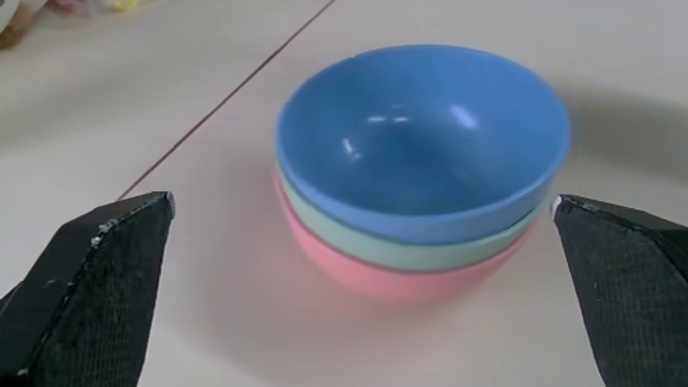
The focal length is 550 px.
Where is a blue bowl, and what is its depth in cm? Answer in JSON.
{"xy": [419, 144], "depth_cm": 30.5}
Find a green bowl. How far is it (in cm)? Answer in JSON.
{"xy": [363, 246], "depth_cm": 22.1}
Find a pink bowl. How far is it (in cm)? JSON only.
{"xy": [367, 280], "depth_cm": 23.3}
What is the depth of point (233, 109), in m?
0.36
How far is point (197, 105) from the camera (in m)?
0.37
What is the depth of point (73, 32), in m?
0.43
